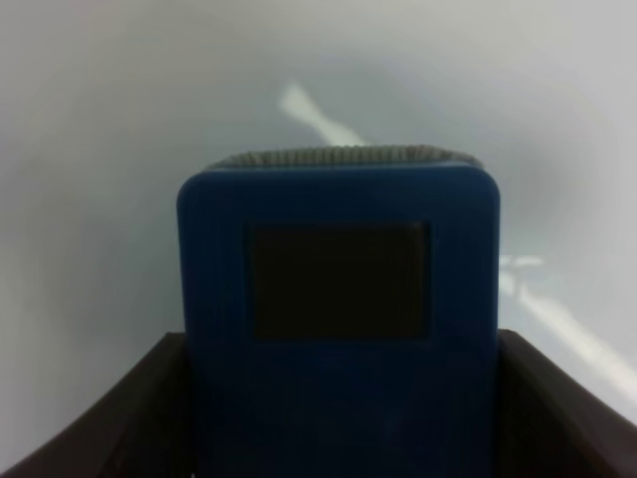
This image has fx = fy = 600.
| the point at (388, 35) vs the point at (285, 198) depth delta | 6.1 centimeters |
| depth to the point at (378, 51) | 16.1 centimeters |
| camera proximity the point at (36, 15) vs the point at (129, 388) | the point at (129, 388) |
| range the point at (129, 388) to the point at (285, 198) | 3.9 centimeters |
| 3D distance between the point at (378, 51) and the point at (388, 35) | 0.5 centimeters |
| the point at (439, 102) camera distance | 16.2 centimeters |
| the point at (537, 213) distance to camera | 16.6 centimeters |
